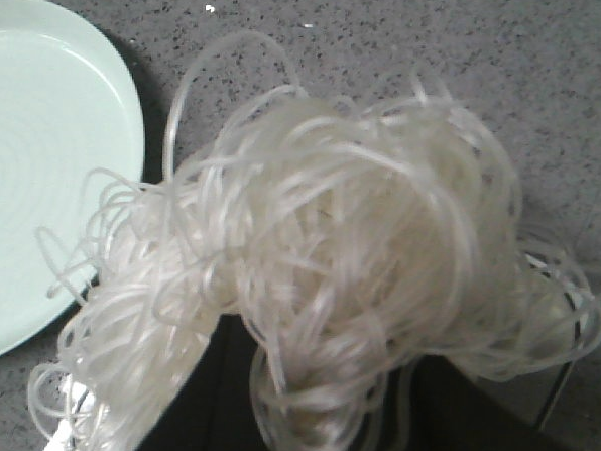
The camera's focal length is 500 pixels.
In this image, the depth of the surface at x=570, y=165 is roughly 22.0 cm.
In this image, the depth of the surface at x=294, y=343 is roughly 9.6 cm.
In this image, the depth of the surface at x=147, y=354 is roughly 12.5 cm.
